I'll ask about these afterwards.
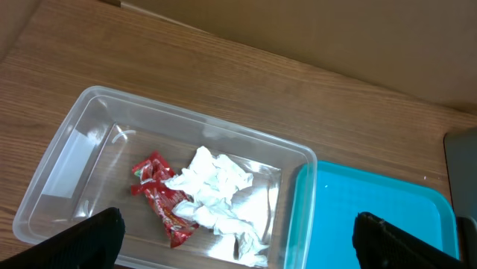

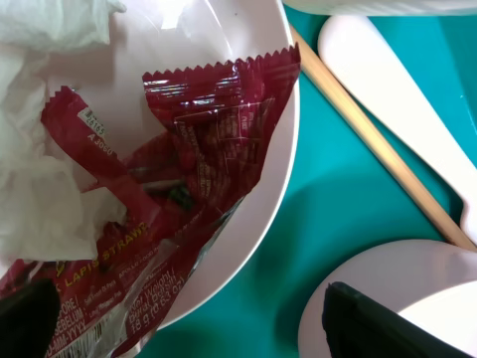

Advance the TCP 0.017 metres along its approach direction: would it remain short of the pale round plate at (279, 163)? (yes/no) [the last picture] Yes
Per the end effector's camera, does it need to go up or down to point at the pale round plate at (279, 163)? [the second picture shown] up
